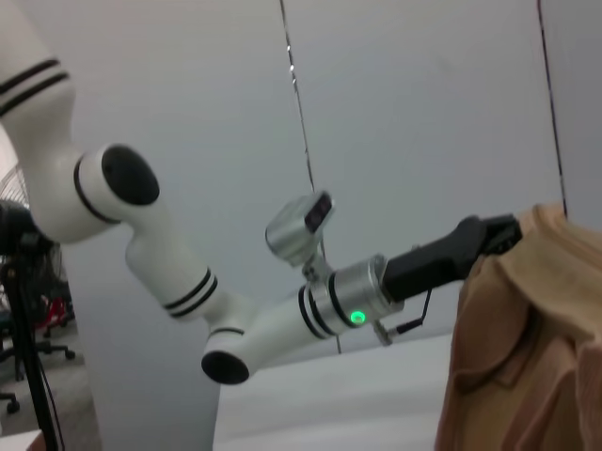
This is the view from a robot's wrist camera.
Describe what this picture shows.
A white robot arm with black bands and a dark gripper is holding a piece of tan fabric in front of a plain pale grey backdrop.
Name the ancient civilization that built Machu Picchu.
The Inca
Checking: how far is the spot at pixel (273, 185) from my camera right now?
34.6 inches
Say the depth of the point near (526, 357).
14.1 inches
Calculate the distance from the point near (526, 357) to the spot at pixel (37, 163).
16.5 inches
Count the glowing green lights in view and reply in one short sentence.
There is one glowing green light.
Estimate, in the real 3D scene, the distance from the spot at pixel (128, 184) to the spot at pixel (273, 185).
14.8 inches
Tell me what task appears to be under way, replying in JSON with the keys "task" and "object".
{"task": "gripping and handling cloth", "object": "tan fabric item"}
